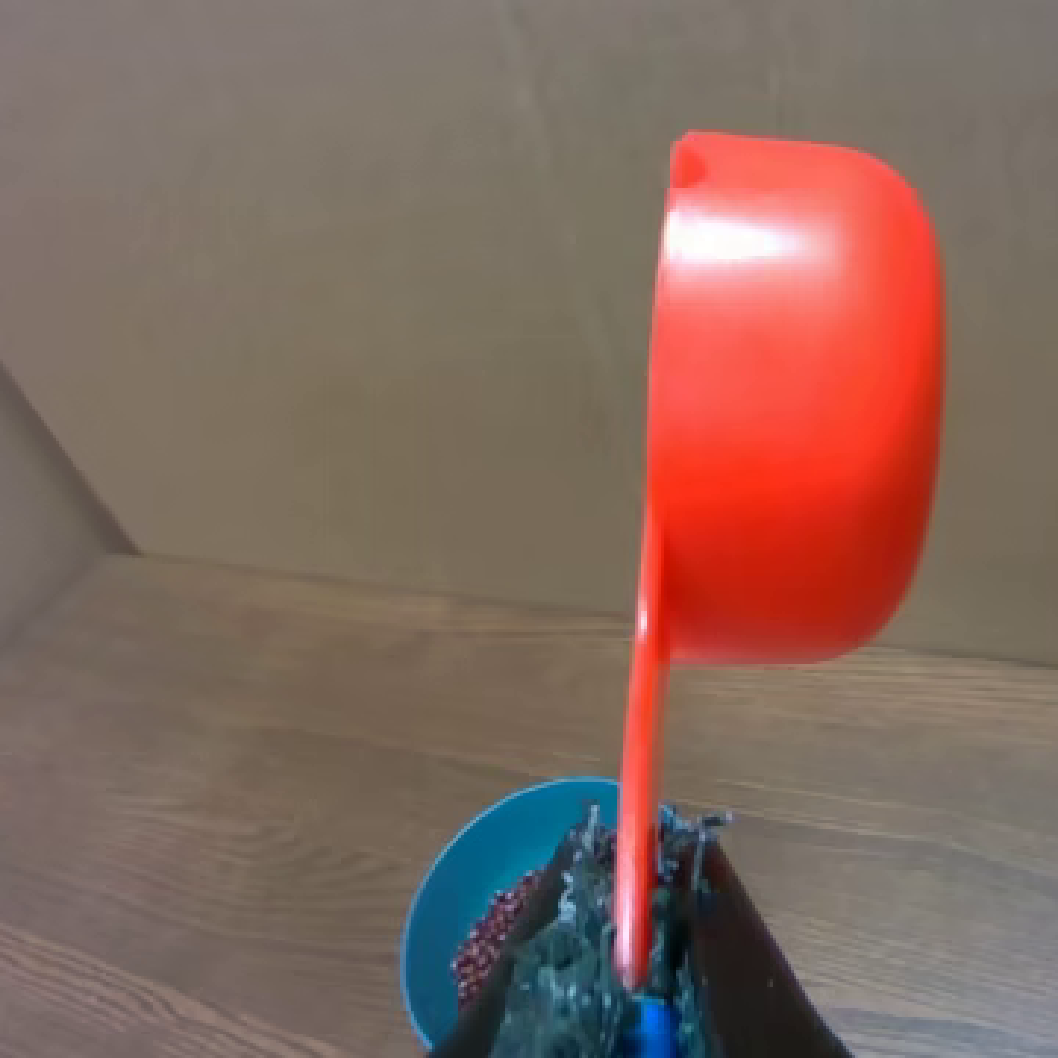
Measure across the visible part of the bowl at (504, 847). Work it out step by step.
Actual span ≈ 14.3 cm
Opposite edges: (404, 994), (572, 779)
Span in pixels = √((572 - 404)² + (994 - 779)²) = 273 px
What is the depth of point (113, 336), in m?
0.82
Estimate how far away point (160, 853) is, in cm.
73.3
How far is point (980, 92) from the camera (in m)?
0.45
